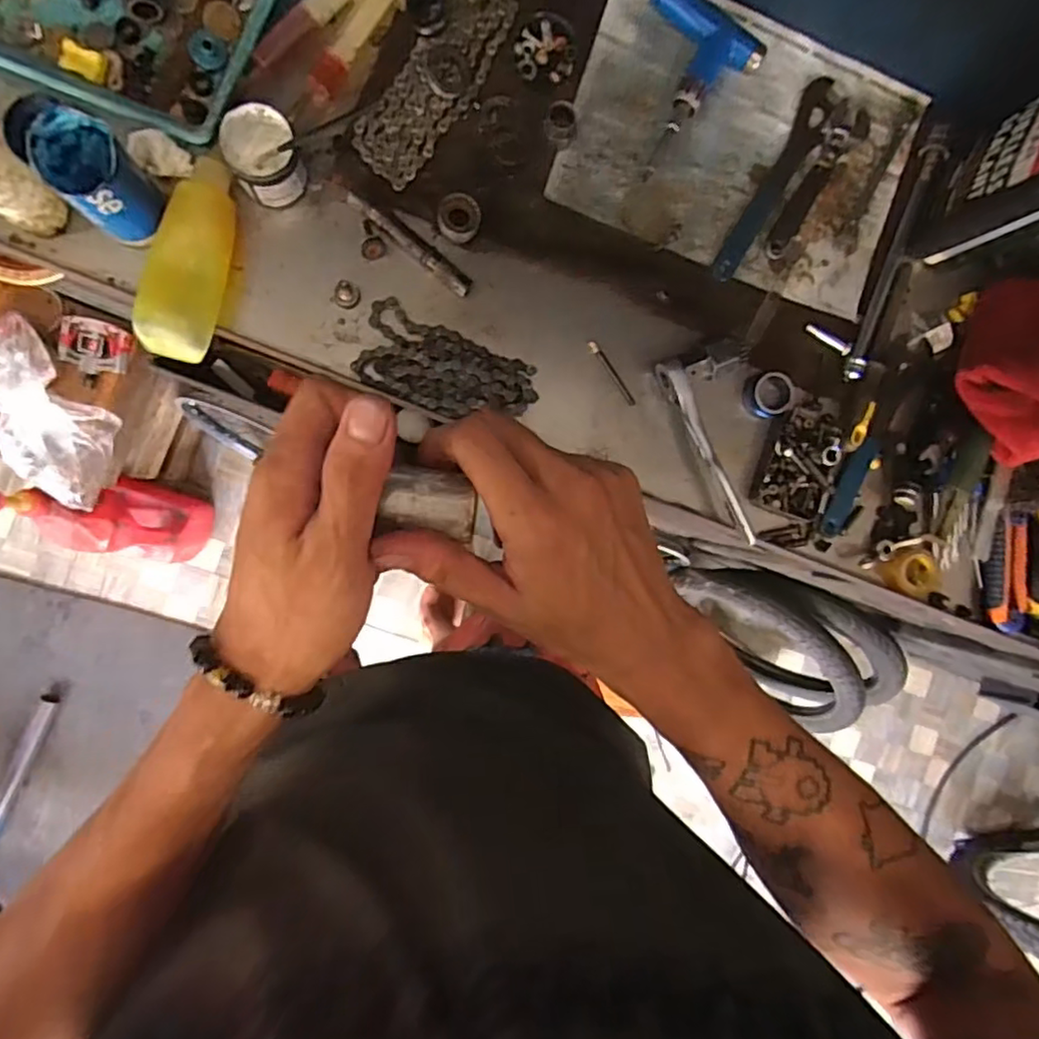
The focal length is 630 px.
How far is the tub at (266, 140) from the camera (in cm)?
47.0
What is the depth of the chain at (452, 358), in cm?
51.4
